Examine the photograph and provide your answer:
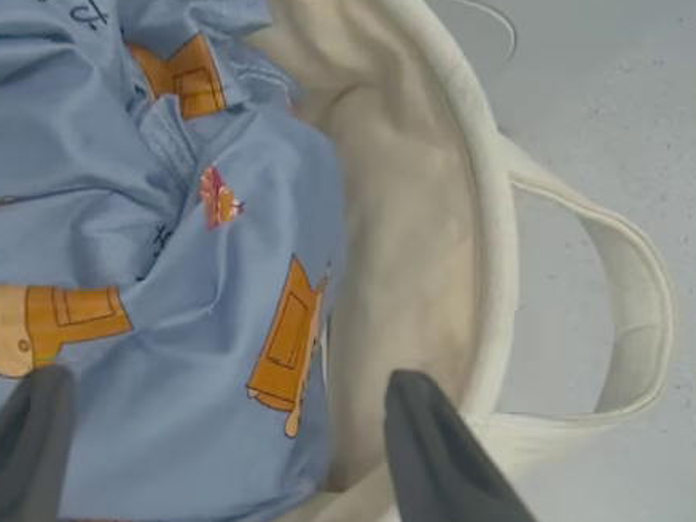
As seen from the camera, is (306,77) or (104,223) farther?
(306,77)

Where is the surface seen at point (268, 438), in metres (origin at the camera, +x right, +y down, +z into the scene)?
(-0.024, 0.052, 0.223)

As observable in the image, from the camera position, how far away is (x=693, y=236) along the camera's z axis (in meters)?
0.55

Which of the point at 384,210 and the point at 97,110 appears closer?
the point at 97,110

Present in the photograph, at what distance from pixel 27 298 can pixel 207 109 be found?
86 millimetres

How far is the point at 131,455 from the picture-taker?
20.3cm

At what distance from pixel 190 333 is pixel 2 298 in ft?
0.16

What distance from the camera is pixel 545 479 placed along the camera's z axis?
46.6 cm

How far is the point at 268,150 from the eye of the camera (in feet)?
0.76

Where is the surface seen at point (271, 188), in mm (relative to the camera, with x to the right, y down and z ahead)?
(-23, -20, 226)

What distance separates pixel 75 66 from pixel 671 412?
0.43 m

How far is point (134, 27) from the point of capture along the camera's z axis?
24.1cm

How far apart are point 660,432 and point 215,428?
1.230ft

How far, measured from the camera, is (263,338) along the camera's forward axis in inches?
8.48

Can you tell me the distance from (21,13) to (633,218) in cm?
43.5

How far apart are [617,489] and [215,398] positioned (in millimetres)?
351

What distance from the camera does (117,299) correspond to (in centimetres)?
19.5

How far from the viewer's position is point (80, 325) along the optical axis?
191 mm

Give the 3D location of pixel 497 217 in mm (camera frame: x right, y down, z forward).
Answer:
(46, -13, 255)

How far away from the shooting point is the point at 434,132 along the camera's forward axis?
0.896 feet
